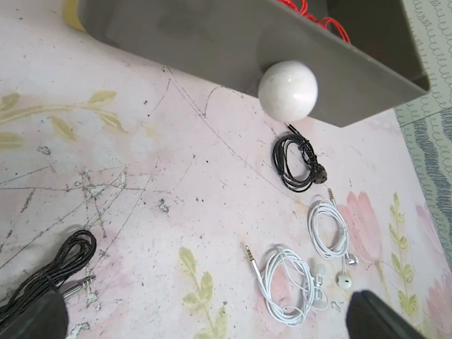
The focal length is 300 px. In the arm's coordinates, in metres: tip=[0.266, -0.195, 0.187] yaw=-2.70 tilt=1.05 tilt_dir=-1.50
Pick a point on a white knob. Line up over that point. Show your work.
White knob: pixel (288, 91)
Going straight down, the gripper lands at: (85, 307)
Offset right in the image ≈ 0.037 m
Offset up in the image ≈ 0.085 m
Image right, in the arm's axes = (cos(yaw), sin(yaw)) = (cos(-2.70), sin(-2.70)) = (-0.904, -0.427)
Image up, in the arm's axes = (-sin(yaw), cos(yaw)) = (0.427, -0.904)
Move = offset right · image right + offset up · image up = 0.037 · (-0.904, -0.427) + 0.085 · (0.427, -0.904) = (0.003, -0.093) m
Target = tip + move = (0.266, -0.195) + (0.003, -0.093) = (0.269, -0.288) m
Distance to move = √(0.003² + (-0.093)²) = 0.093 m
Already lined up (within 0.02 m)? 0.093 ≥ 0.02, so no
